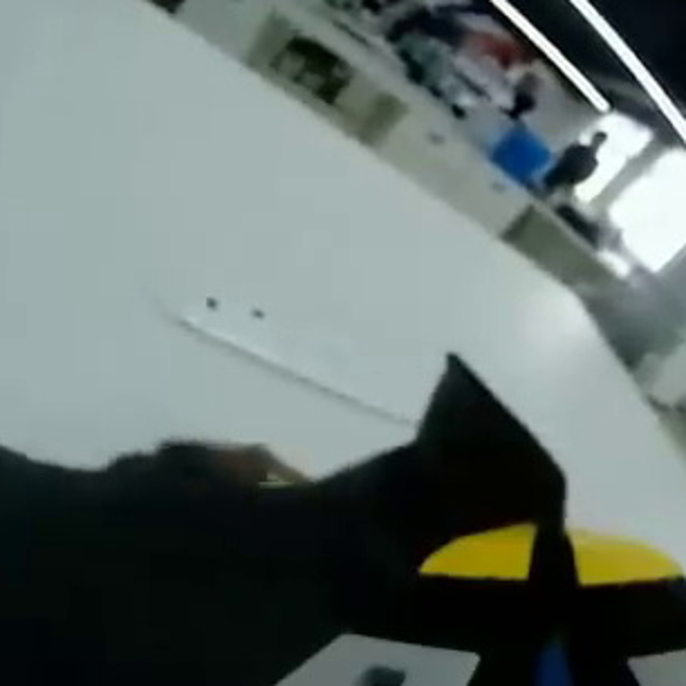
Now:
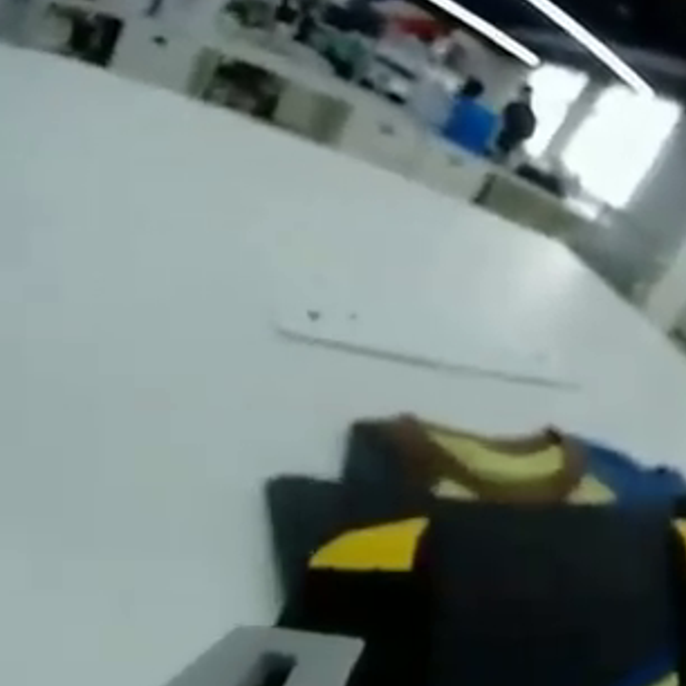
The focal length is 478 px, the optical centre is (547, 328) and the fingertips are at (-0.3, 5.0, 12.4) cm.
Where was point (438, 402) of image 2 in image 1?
[310, 440]
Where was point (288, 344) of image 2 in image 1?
[175, 335]
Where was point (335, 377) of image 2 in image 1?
[205, 384]
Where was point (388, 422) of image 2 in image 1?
[227, 450]
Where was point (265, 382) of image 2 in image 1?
[118, 366]
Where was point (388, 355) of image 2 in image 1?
[280, 371]
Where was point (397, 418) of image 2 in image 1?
[244, 448]
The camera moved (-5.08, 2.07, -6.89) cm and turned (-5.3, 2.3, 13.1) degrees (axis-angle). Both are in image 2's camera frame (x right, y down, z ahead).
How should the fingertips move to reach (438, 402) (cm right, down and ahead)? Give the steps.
Same point in image 1: (310, 440)
Lens distortion: too large to triangulate
Depth ~ 30.5 cm
Right of the camera ~ -7.2 cm
Down from the camera ~ 4.8 cm
Offset = (right, down, depth) - fingertips = (-7.2, 4.8, 30.5) - (-0.3, 5.0, 12.4) = (-6.9, -0.2, 18.1) cm
Between the fingers? no
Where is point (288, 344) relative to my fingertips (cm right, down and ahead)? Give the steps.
Same point in image 1: (175, 335)
Lens distortion: too large to triangulate
Depth ~ 26.1 cm
Right of the camera ~ -15.9 cm
Down from the camera ~ 1.0 cm
Offset = (right, down, depth) - fingertips = (-15.9, 1.0, 26.1) - (-0.3, 5.0, 12.4) = (-15.6, -4.0, 13.7) cm
Between the fingers? no
